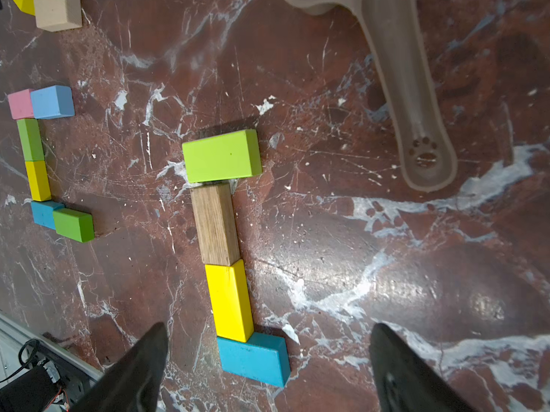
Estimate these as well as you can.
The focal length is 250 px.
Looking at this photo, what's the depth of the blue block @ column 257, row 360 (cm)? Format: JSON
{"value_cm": 19.8}
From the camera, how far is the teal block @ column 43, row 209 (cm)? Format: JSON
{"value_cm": 32.9}
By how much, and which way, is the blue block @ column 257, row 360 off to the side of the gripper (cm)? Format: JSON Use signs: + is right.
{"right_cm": -0.9}
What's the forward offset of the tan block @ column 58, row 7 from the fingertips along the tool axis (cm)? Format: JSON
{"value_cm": 22.3}
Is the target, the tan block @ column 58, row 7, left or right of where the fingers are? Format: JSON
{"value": "left"}
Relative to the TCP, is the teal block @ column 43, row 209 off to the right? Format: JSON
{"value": false}
